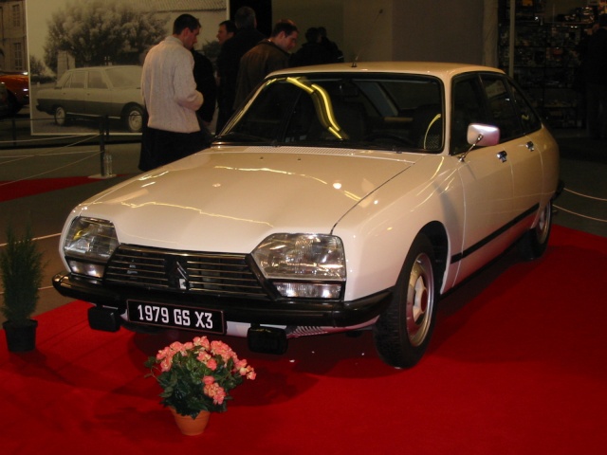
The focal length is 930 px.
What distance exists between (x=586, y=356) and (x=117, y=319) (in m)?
2.40

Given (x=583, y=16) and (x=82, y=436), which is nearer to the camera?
(x=82, y=436)

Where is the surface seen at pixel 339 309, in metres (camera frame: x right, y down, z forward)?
(0.15, 0.35, 3.99)

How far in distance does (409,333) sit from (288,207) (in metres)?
0.89

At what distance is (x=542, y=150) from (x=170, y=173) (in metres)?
2.85

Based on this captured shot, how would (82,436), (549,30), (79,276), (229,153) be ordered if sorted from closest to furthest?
1. (82,436)
2. (79,276)
3. (229,153)
4. (549,30)

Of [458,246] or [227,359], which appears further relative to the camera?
[458,246]

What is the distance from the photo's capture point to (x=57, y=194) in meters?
10.5

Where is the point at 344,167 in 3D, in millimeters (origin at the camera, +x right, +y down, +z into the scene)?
(215, -314, 4844)

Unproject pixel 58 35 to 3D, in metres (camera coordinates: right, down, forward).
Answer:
(-3.83, -3.00, 14.52)

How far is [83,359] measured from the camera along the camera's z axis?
480 centimetres

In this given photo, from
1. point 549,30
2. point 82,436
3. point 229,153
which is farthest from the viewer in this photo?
point 549,30

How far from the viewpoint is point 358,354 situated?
15.9 feet

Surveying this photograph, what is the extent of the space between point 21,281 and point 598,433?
9.76 feet

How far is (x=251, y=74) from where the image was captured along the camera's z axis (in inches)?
314

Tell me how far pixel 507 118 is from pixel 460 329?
1.70 m

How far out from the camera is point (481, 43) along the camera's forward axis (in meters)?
15.7

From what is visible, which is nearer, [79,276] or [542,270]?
[79,276]

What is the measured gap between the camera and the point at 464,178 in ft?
16.6

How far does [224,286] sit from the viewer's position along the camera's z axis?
4.11m

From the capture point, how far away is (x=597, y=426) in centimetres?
390

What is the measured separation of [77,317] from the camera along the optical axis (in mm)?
5605

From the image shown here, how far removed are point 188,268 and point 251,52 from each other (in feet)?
13.9
